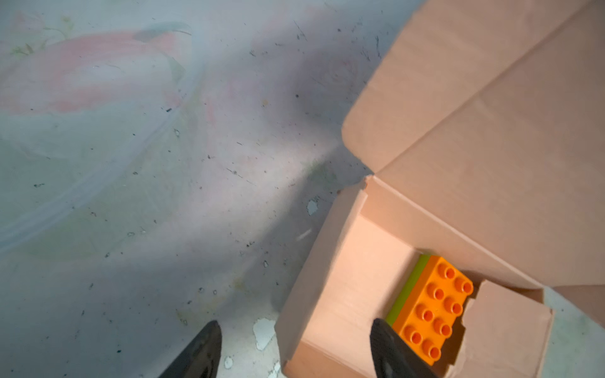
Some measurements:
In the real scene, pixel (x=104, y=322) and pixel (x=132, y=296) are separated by 2.4 cm, point to point.
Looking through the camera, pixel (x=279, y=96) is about 21.1 cm away.
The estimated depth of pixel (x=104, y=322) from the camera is 15.7 cm.
